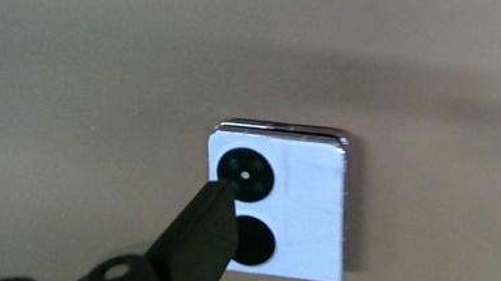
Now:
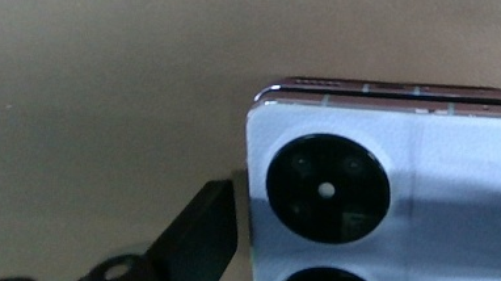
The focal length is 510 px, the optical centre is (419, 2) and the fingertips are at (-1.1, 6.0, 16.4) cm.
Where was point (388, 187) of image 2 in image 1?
[274, 175]
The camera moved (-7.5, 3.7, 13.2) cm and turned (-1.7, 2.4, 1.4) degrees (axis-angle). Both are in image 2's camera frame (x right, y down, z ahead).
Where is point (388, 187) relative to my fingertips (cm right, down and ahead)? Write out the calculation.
In image 1: (274, 175)
Lens distortion: small
Corrected for the turn = (274, 175) rotated by (1.7, -2.4, -1.4) degrees = (256, 164)
Disparity in x = 256 - 388 = -132 px
Pixels from centre = 256 - 419 = -163 px
Depth = (focal length × move right - pixels from centre × move ahead) / disparity = (510 × (-7.5) - (-163) × 13.2) / (-132) = (-3825 - (-2151.6)) / (-132) = -1673.4 / (-132) = 12.7 cm
Right of the camera = (x - centre x) × depth / focal length = (388 - 419) × 12.7 / 510 = -0.8 cm
Down from the camera = (y - centre y) × depth / focal length = (187 - 2) × 12.7 / 510 = 4.6 cm
From the fingertips = (right, down, depth) - fingertips = (-0.8, 4.6, 12.7) - (-1.1, 6.0, 16.4) = (0.3, -1.4, -3.7) cm
Would the fingertips close on that exact spot? maybe
